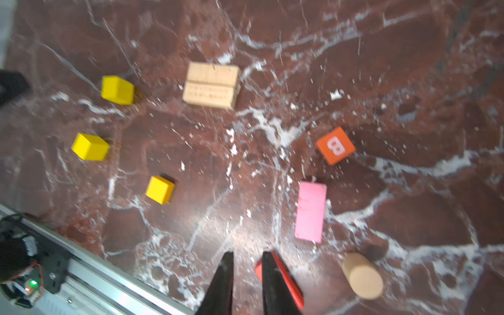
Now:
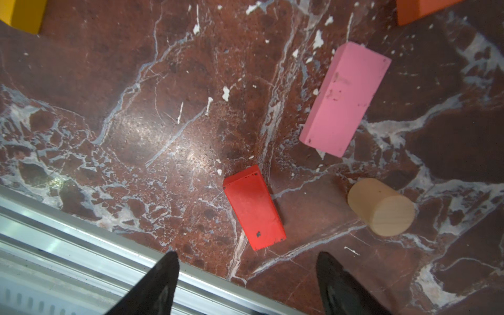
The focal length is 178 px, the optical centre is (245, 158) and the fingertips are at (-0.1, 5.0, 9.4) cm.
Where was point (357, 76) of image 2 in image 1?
[311, 196]
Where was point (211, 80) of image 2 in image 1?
[241, 208]
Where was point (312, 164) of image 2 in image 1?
[308, 247]
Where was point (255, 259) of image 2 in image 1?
out of view
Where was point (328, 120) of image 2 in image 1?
[304, 222]
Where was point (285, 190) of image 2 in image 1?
[297, 268]
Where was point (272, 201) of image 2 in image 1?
[287, 277]
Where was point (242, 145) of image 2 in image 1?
[262, 240]
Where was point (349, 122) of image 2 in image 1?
[316, 221]
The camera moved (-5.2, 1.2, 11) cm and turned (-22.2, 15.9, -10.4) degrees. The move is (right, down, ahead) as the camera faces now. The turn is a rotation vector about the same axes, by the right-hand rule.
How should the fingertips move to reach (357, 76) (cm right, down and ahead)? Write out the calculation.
Same point in image 1: (311, 196)
Lens distortion: small
Without the rotation = (311, 196) rotated by (22.2, -15.9, 10.4) degrees = (257, 132)
Disparity in x = 257 − 357 = -100 px
Pixels from centre = 257 − 245 = 12 px
Depth = (focal length × move right − pixels from centre × move ahead) ÷ disparity = (178 × (-5.2) − 12 × 11) ÷ (-100) = (-925.6 − 132) ÷ (-100) = -1057.6 ÷ (-100) = 10.6 cm
Right of the camera ≈ 6.7 cm
Down from the camera ≈ -4.6 cm
Offset = (right, down, depth) − fingertips = (6.7, -4.6, 10.6) − (-0.1, 5.0, 9.4) = (6.8, -9.6, 1.2) cm
Between the fingers? no
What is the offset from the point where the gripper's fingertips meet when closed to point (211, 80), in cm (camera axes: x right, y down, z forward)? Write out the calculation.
Same point in image 1: (241, 208)
Lens distortion: small, but non-square pixels can throw off triangulation
Depth ≈ 12.3 cm
Right of the camera ≈ -2.4 cm
Down from the camera ≈ -5.1 cm
Offset = (right, down, depth) − fingertips = (-2.4, -5.1, 12.3) − (-0.1, 5.0, 9.4) = (-2.3, -10.1, 2.9) cm
Between the fingers? no
